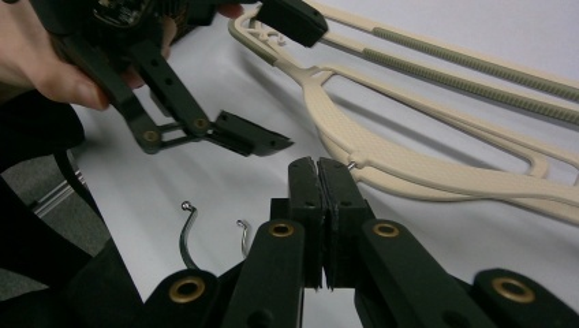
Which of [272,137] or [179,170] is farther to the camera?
[179,170]

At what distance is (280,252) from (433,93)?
18.6 cm

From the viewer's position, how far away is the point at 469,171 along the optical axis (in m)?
0.114

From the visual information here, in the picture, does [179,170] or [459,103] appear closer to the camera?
[459,103]

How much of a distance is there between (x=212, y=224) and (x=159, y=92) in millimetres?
90

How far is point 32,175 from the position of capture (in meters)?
1.252

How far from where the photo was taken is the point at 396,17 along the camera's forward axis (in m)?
0.254

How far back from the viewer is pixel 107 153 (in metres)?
0.252

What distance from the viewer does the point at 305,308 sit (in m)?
0.151

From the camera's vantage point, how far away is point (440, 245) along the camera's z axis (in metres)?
0.151

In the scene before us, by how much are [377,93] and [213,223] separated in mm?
146

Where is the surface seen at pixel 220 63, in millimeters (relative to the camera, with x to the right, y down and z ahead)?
(-65, -97, 282)

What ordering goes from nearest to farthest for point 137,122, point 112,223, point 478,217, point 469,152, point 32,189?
1. point 137,122
2. point 478,217
3. point 469,152
4. point 112,223
5. point 32,189

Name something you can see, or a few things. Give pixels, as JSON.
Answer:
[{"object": "hanger", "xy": [383, 152]}]

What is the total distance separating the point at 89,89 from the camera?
0.428 ft

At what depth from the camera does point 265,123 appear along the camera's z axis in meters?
0.226

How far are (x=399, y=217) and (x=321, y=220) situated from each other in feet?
0.335

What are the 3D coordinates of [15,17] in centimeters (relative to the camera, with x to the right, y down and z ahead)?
(-11.6, -6.3, 12.5)
